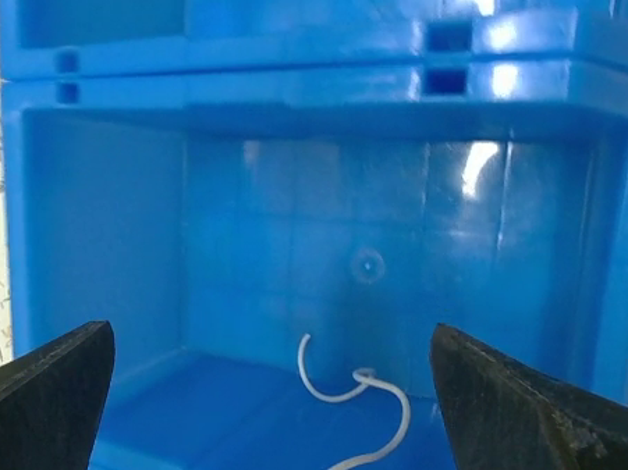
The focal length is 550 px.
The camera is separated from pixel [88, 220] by 24 cm.
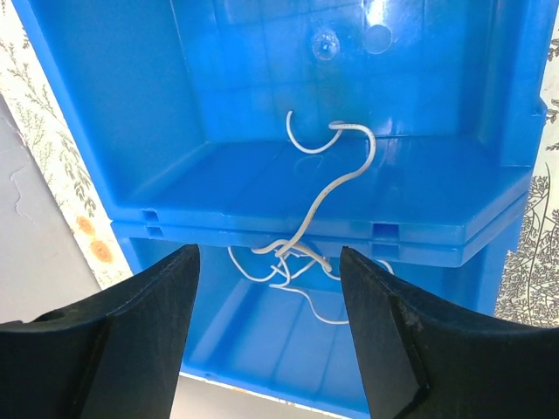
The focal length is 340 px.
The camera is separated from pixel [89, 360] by 6 cm.
